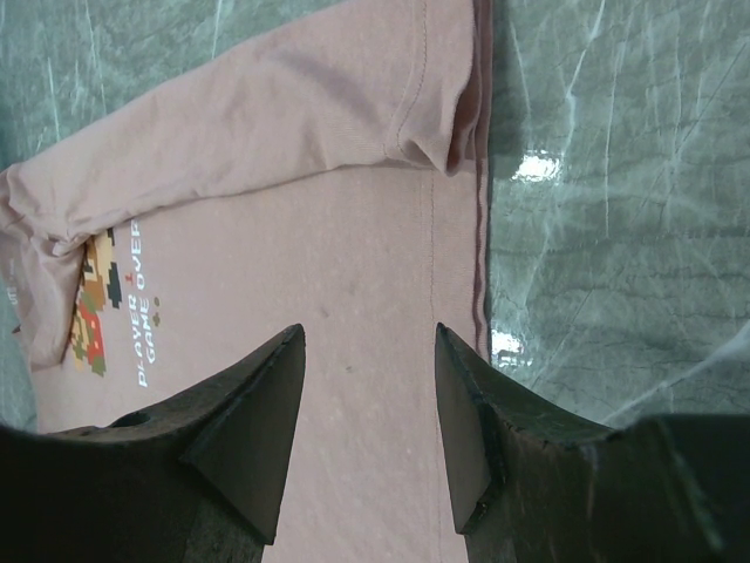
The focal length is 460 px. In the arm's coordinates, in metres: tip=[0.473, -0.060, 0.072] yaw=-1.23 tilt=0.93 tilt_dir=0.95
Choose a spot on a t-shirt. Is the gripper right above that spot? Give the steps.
T-shirt: at (298, 181)
Going straight down, the gripper lands at: (452, 307)
Gap right in the picture ≈ -0.088 m
Gap up in the picture ≈ 0.054 m
Picture right, in the arm's axes = (cos(yaw), sin(yaw)) = (cos(-1.23), sin(-1.23)) = (0.334, -0.942)
Picture up, in the arm's axes = (-sin(yaw), cos(yaw)) = (0.942, 0.334)
Move = gap right × picture right + gap up × picture up = -0.088 × (0.334, -0.942) + 0.054 × (0.942, 0.334) = (0.021, 0.101) m
Goal = tip + move = (0.473, -0.060) + (0.021, 0.101) = (0.494, 0.041) m
Length of the move = √(0.021² + 0.101²) = 0.103 m
Lined up (within 0.02 m)? 0.103 ≥ 0.02, so no
